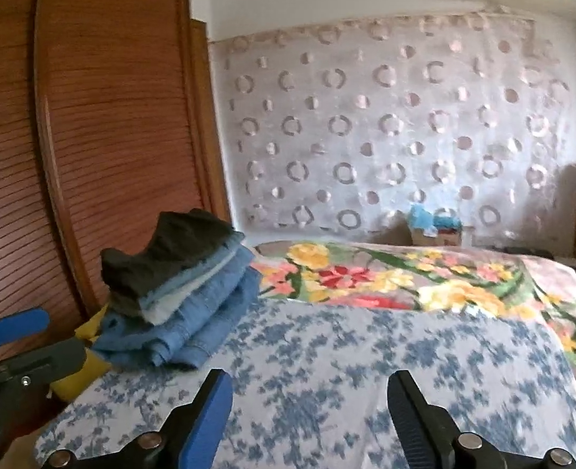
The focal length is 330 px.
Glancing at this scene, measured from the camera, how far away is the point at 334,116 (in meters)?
2.049

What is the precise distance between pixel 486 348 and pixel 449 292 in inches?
27.54

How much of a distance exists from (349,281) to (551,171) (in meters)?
1.574

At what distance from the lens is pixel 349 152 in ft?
6.877

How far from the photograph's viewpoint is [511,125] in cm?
165.0

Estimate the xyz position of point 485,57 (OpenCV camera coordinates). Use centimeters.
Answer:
(112.5, -112.7, 158.2)

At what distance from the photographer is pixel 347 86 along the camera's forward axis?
196.0 cm

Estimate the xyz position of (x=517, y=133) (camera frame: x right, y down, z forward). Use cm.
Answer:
(134.5, -68.3, 164.5)

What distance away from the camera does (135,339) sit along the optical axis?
0.426 metres

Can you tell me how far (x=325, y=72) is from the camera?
1.973 m

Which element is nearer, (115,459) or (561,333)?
(115,459)

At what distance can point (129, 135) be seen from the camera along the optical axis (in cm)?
99.6

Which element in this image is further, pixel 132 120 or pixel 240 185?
pixel 240 185

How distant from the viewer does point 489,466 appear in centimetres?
5.4

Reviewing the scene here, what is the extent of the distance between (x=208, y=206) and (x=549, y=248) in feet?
6.668

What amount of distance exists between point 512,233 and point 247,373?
2.030 metres

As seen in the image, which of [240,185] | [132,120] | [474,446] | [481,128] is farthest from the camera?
[240,185]

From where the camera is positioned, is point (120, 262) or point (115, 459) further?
point (120, 262)

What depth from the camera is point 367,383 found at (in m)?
0.385

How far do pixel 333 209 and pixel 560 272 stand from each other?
1.467 meters

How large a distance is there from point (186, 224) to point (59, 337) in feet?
1.728

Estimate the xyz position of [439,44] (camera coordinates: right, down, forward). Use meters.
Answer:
(0.862, -1.193, 1.668)

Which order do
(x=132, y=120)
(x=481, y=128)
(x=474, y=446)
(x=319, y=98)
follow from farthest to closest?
(x=319, y=98)
(x=481, y=128)
(x=132, y=120)
(x=474, y=446)
